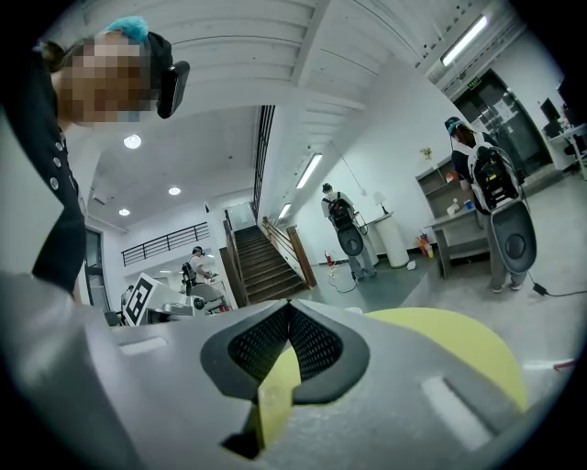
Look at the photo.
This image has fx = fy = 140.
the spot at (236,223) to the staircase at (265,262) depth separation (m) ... 3.4
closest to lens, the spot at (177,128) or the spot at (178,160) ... spot at (177,128)
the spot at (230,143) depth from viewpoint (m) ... 4.8
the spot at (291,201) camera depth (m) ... 4.8
